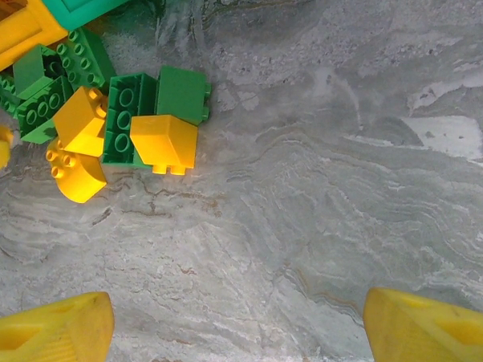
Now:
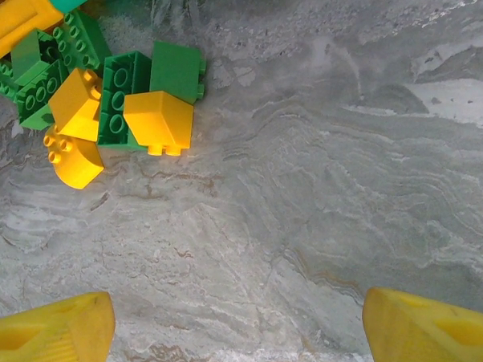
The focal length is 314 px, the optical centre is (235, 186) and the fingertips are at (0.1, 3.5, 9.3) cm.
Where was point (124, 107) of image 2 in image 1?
[131, 127]
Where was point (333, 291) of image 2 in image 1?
[332, 310]
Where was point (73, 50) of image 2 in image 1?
[77, 67]
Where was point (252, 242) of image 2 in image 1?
[254, 261]
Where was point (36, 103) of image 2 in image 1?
[38, 118]
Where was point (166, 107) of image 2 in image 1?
[173, 130]
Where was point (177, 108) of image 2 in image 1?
[183, 130]
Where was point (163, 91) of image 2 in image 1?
[170, 115]
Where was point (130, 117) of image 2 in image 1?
[136, 138]
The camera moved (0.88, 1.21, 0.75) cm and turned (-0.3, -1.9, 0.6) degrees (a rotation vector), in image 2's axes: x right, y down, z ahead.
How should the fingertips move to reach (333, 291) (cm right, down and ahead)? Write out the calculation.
In image 1: (332, 310)
Lens distortion: small
Corrected for the turn = (332, 310) rotated by (0.3, 1.9, -0.6) degrees = (345, 308)
Disparity in y = 308 - 291 = 17 px
Pixels from centre = 308 - 186 = 122 px
Depth = (focal length * move down - pixels from centre * move ahead) / disparity = (314 * 1.21 - 122 * 0.75) / 17 = (379.94 - 91.5) / 17 = 288.44 / 17 = 17.0 cm
Right of the camera = (x - centre x) * depth / focal length = (333 - 235) * 17.0 / 314 = 5.3 cm
Down from the camera = (y - centre y) * depth / focal length = (291 - 186) * 17.0 / 314 = 5.7 cm
Offset = (right, down, depth) - fingertips = (5.3, 5.7, 17.0) - (0.1, 3.5, 9.3) = (5.2, 2.2, 7.7) cm
If I closed now, would that point be between the fingertips? no
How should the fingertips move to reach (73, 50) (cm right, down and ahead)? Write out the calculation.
In image 1: (77, 67)
Lens distortion: small
Corrected for the turn = (77, 67) rotated by (0.3, 1.9, -0.6) degrees = (88, 69)
Disparity in y = 69 - 50 = 19 px
Pixels from centre = 69 - 186 = -117 px
Depth = (focal length * move down - pixels from centre * move ahead) / disparity = (314 * 1.21 - (-117) * 0.75) / 19 = (379.94 - (-87.75)) / 19 = 467.69 / 19 = 24.6 cm
Right of the camera ~ -12.9 cm
Down from the camera ~ -10.8 cm
Offset = (right, down, depth) - fingertips = (-12.9, -10.8, 24.6) - (0.1, 3.5, 9.3) = (-13.0, -14.3, 15.3) cm
If I closed now, would that point be between the fingertips? no
